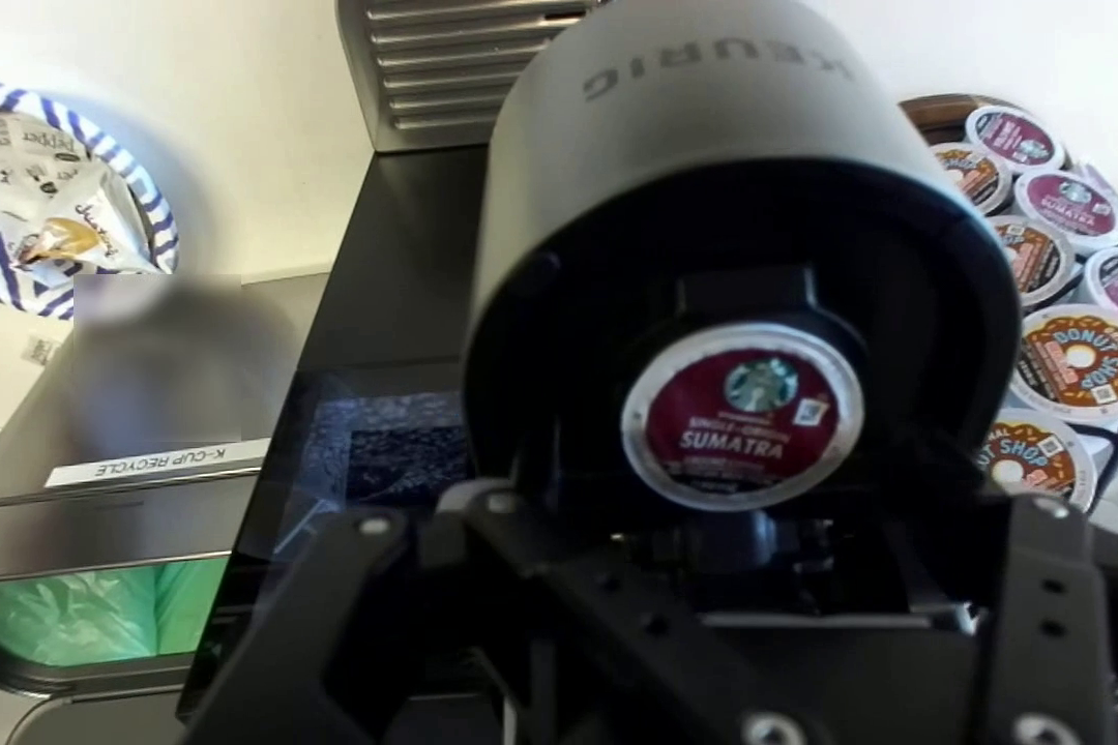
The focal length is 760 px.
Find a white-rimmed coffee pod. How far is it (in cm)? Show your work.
Location: (743, 417)
Edges: (620, 415), (863, 415)
Span in pixels = 863 - 620 = 243 px
True span: about 5.1 cm
Depth = focal length * true span / span in pixels = 760 * 5.1 / 243 = 16.0 cm
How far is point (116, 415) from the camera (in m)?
0.421
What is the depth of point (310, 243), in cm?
47.9
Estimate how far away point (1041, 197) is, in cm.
34.9
